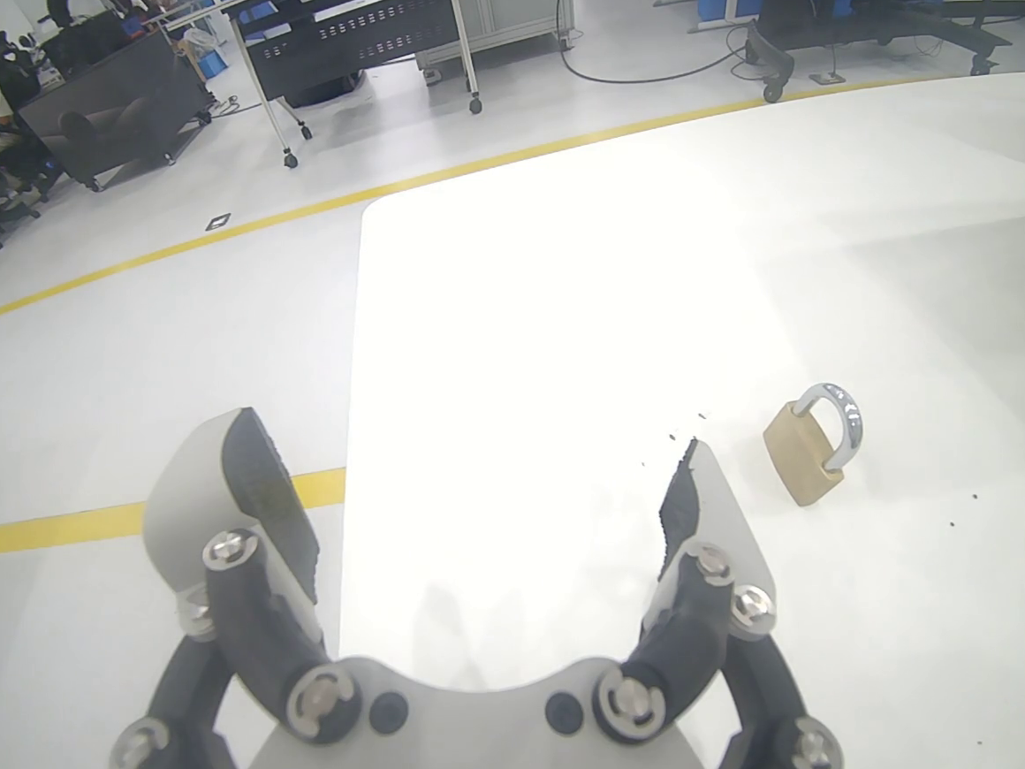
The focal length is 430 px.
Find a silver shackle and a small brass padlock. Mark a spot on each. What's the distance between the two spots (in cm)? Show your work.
Silver shackle: at (846, 422), depth ≈ 17.3 cm
Small brass padlock: at (802, 457), depth ≈ 20.2 cm
Offset in the image plane ≈ 1.7 cm
Depth offset = 20.2 − 17.3 = 2.9 cm
Total distance = √(offset in the image plane² + depth offset²) = √(1.7² + 2.9²) = 3.4 cm
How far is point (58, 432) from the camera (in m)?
1.495
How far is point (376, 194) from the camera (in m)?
1.902
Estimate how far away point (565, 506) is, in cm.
23.9
